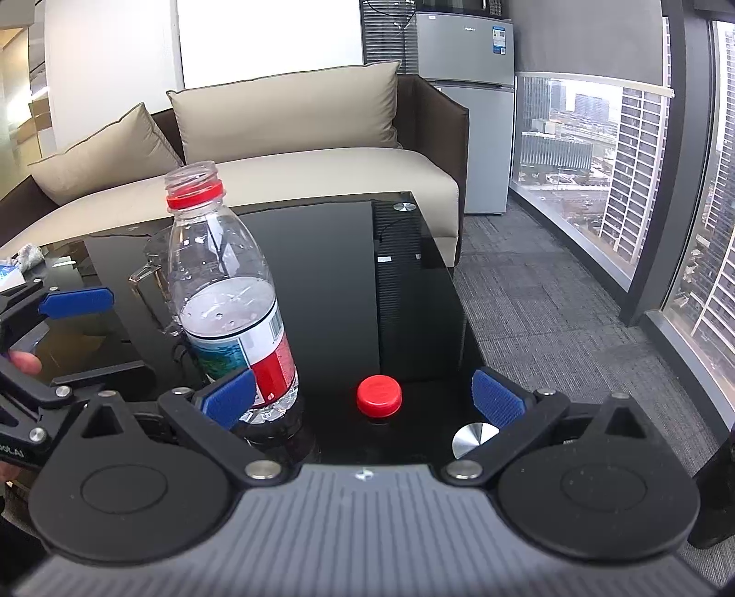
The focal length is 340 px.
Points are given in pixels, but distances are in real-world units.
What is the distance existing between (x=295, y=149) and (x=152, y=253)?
114.1cm

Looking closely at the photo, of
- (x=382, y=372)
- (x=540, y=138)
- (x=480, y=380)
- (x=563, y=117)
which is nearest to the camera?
(x=480, y=380)

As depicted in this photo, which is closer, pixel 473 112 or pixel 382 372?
pixel 382 372

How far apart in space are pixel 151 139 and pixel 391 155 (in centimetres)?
103.4

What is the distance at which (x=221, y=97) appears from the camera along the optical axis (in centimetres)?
115.9

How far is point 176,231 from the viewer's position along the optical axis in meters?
0.158

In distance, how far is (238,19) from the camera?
46.52 inches

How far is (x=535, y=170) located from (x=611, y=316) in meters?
0.865

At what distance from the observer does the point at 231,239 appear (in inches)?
6.60

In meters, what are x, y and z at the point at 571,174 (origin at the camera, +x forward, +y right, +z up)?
(1.219, 0.887, 0.509)

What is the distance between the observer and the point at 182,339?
1.044 ft

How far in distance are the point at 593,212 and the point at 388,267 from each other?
1.181 meters

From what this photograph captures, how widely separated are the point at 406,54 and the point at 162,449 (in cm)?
202.0

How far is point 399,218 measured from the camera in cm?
53.7

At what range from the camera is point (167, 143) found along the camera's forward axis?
1.271 metres

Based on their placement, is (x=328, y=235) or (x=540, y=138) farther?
(x=540, y=138)

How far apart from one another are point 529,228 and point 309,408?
1624 mm

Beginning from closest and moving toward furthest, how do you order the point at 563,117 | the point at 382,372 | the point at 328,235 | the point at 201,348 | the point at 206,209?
1. the point at 206,209
2. the point at 201,348
3. the point at 382,372
4. the point at 328,235
5. the point at 563,117

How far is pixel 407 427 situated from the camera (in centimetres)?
22.8

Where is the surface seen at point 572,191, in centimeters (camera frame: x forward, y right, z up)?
(124.5, 90.1, 43.9)

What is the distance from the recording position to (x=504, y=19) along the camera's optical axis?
1.194 m

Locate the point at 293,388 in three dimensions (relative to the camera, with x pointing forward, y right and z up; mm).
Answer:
(236, -52, -69)

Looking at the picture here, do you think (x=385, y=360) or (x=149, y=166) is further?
(x=149, y=166)
